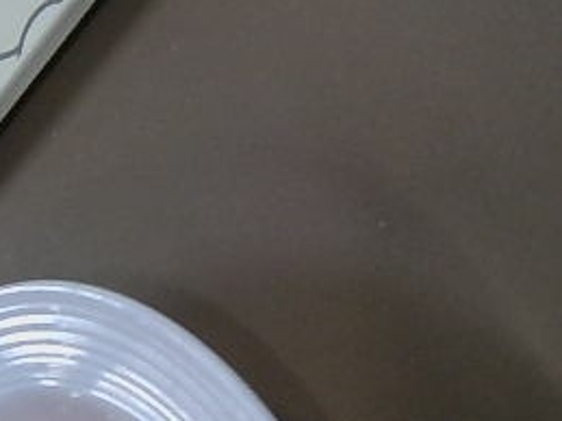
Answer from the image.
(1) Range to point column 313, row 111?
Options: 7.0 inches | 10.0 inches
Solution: 10.0 inches
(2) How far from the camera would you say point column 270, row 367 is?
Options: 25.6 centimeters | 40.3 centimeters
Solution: 25.6 centimeters
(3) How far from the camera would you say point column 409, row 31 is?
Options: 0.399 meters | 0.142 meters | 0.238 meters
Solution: 0.238 meters
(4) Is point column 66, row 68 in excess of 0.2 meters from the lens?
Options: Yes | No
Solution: Yes
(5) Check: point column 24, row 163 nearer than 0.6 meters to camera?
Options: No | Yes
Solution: Yes
